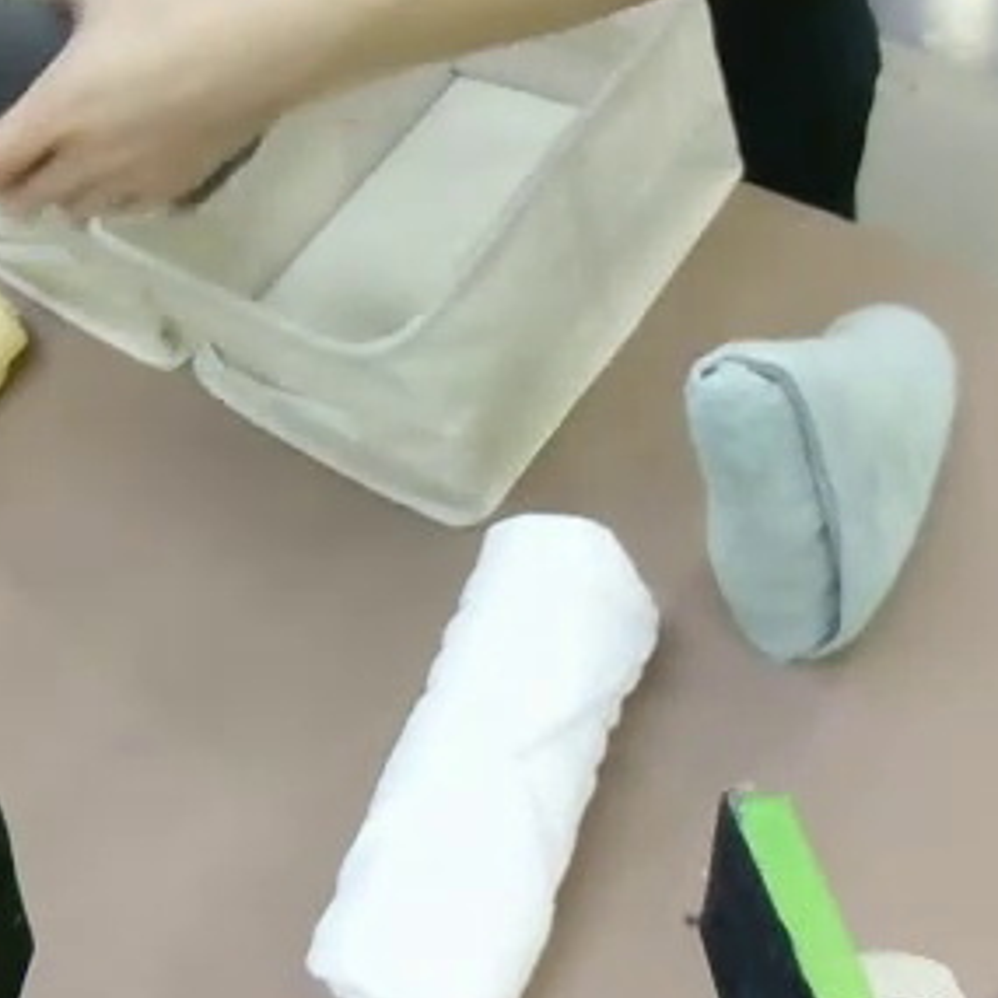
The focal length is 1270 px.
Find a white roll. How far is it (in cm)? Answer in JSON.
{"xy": [432, 929], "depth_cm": 46.2}
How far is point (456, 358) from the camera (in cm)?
55.1
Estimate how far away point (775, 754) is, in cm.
52.2
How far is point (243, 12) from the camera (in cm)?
41.6
